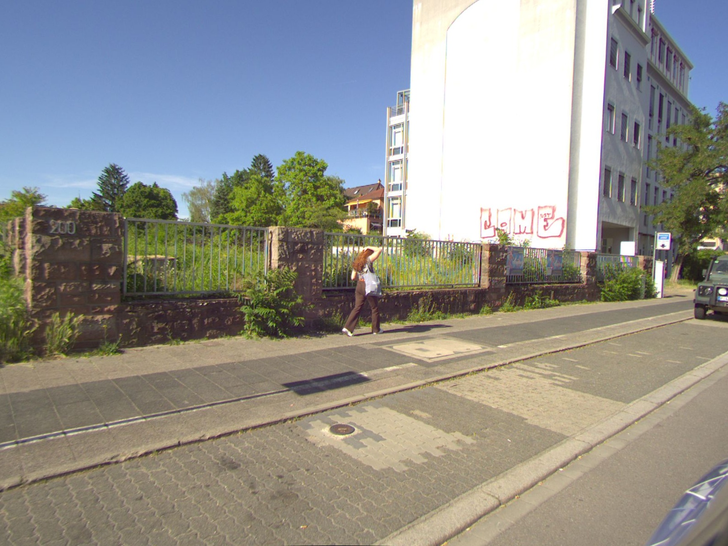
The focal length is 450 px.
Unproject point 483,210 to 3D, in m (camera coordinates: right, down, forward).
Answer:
(7.86, -3.95, 30.19)

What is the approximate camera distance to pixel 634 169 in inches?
1173

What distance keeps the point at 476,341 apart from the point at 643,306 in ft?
36.4

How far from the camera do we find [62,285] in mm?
5544

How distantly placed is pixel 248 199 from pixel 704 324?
55.8 m

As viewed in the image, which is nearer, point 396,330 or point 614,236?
point 396,330

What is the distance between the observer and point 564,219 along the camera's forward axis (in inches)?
1029

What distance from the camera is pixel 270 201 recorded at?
6147cm

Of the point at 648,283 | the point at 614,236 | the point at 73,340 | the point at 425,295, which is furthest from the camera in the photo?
the point at 614,236

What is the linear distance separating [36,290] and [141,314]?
50.6 inches

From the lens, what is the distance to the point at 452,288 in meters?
11.4

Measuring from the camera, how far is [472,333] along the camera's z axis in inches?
345

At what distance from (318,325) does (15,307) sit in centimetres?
465

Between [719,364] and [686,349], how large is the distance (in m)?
1.20

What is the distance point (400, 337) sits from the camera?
7.84 meters

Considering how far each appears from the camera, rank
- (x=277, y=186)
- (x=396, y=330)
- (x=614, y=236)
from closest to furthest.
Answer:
(x=396, y=330) < (x=614, y=236) < (x=277, y=186)

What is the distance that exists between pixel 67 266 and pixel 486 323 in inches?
321

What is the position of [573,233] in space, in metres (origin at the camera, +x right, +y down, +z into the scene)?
(11.90, -2.15, 26.41)

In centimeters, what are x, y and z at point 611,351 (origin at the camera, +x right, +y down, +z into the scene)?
(434, 133, 823)

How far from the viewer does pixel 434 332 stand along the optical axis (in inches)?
342

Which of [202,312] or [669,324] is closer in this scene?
[202,312]

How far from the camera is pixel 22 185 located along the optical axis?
22.1 metres

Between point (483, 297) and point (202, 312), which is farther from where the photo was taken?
point (483, 297)
